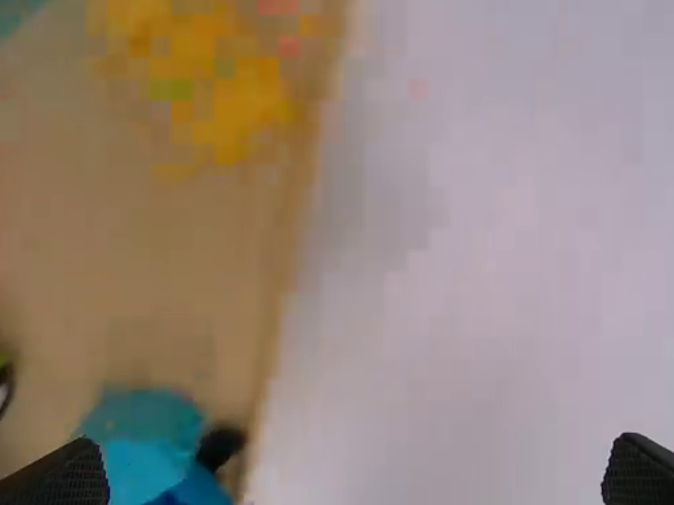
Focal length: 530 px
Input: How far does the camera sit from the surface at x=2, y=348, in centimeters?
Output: 19.9
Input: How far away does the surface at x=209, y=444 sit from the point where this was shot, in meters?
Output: 0.207
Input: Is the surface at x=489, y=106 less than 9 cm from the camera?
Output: No
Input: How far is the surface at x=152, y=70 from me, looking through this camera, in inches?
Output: 6.8
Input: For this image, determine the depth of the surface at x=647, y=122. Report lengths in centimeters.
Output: 17.6
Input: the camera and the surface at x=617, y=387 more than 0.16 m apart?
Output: Yes
